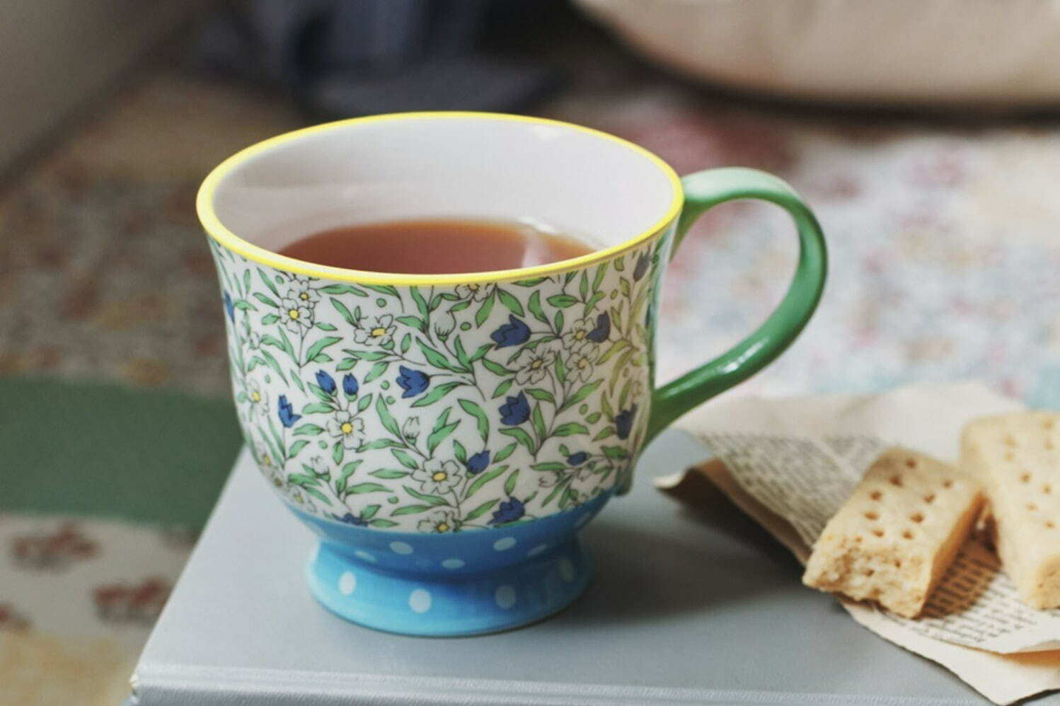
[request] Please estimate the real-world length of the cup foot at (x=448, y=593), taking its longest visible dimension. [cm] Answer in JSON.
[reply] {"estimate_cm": 5.9}
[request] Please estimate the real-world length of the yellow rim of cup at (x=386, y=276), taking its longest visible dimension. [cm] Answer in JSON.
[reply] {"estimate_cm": 9.7}
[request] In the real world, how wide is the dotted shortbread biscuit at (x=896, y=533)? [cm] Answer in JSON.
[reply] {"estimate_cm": 2.6}
